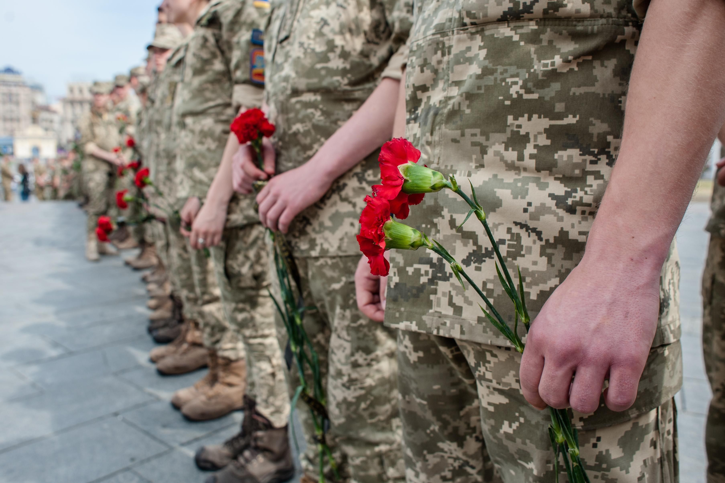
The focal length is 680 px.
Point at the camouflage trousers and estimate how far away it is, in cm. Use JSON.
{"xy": [349, 377], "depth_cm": 139.1}
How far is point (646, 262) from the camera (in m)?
0.821
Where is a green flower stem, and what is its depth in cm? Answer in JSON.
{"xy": [558, 416], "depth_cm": 88.0}
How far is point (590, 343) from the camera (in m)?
0.821
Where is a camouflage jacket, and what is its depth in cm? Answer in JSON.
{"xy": [167, 128], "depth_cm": 267.4}
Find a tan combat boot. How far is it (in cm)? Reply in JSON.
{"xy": [232, 444], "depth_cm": 190.1}
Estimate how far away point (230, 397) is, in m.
2.224
